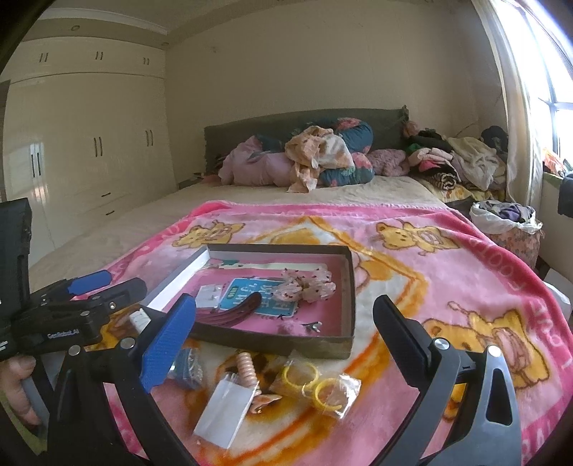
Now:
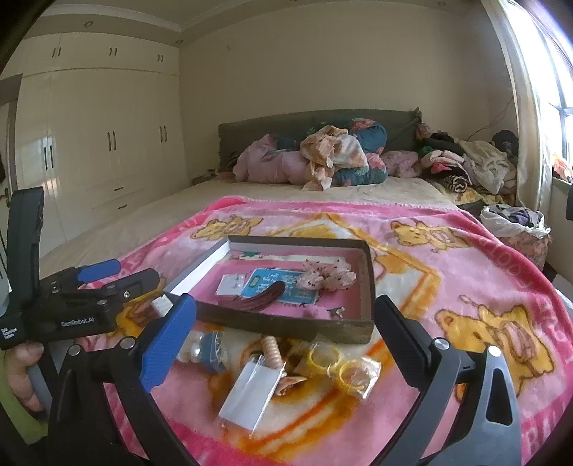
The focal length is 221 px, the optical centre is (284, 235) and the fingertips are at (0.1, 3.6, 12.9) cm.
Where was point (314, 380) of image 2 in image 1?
[289, 399]
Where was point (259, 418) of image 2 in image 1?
[233, 437]
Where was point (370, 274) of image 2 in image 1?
[351, 283]
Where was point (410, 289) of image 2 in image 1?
[396, 297]
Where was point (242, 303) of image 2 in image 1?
[218, 316]
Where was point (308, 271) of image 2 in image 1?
[286, 282]
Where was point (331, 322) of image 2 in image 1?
[307, 339]
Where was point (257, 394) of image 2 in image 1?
[231, 413]
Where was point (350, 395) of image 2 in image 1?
[326, 415]
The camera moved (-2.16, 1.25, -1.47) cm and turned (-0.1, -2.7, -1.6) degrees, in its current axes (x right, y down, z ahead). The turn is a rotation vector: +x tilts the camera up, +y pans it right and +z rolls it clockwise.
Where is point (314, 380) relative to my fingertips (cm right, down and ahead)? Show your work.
Match in image 1: (289, 399)
Lens distortion: too large to triangulate
Depth by eye ~ 18.9 cm
Right of the camera ~ 3.1 cm
Down from the camera ~ 14.8 cm
From the fingertips = (right, down, depth) - fingertips = (3.1, 14.8, 18.9) - (0.1, 3.6, 12.9) = (3.0, 11.2, 6.0) cm
Between the fingers? no
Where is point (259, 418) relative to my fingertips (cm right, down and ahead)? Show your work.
Match in image 1: (233, 437)
Lens distortion: too large to triangulate
Depth by eye ~ 14.4 cm
Right of the camera ~ -2.2 cm
Down from the camera ~ 16.2 cm
From the fingertips = (right, down, depth) - fingertips = (-2.2, 16.2, 14.4) - (0.1, 3.6, 12.9) = (-2.3, 12.6, 1.5) cm
Between the fingers? no
